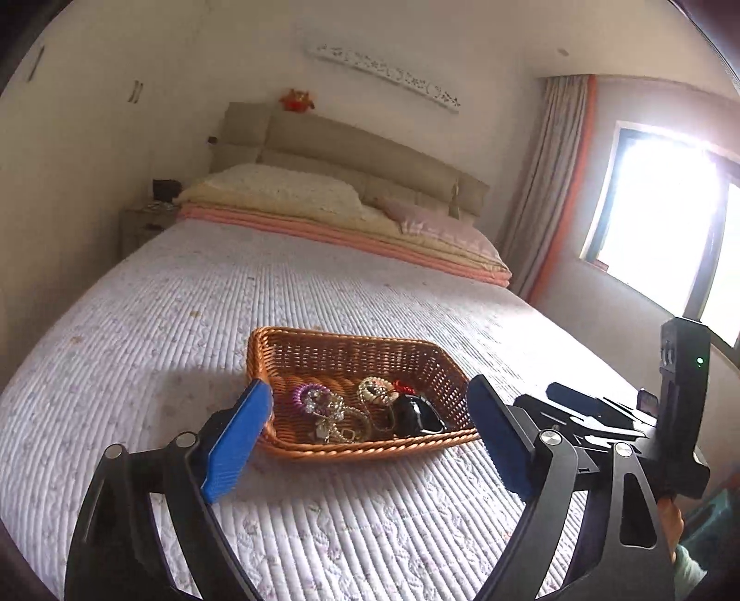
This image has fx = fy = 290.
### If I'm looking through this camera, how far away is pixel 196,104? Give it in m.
1.2 meters.

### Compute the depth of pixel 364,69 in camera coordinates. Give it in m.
1.4 meters.

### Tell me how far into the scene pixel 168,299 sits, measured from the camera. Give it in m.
0.4 meters.

